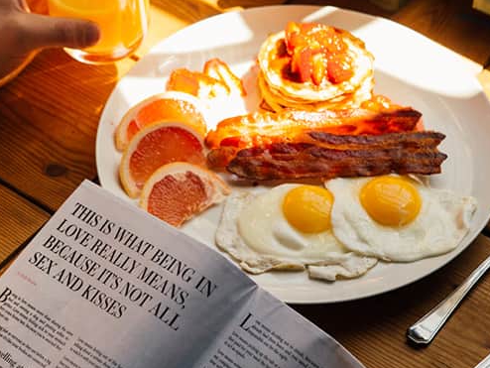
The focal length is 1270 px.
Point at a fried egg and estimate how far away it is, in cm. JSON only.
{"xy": [287, 232], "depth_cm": 85.6}
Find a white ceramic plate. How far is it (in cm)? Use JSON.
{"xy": [394, 80], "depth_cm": 95.6}
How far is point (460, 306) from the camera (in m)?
0.853
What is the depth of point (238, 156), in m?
0.894
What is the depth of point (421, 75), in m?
0.955
